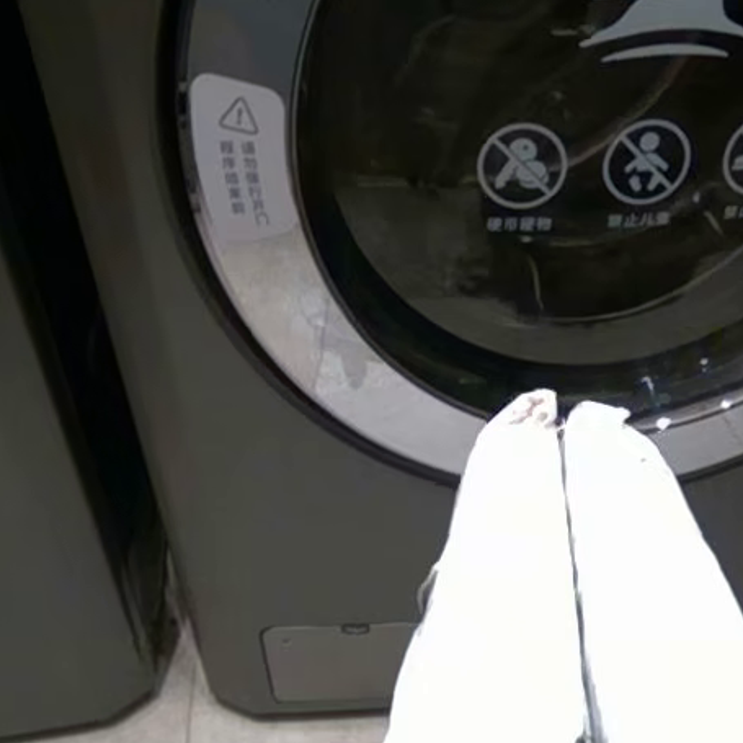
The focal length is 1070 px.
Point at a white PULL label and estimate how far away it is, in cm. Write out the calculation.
Location: (239, 110)
Edges: (233, 79), (251, 241)
Span in the image = √((251 - 233)² + (241 - 79)²) = 163 px
Physical span ≈ 9.1 cm
Distance = focal length · physical span / span in the image = 1070 · 9.1 / 163 = 59.7 cm
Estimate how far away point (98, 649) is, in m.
0.926
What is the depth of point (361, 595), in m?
0.883
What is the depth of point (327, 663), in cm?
94.6
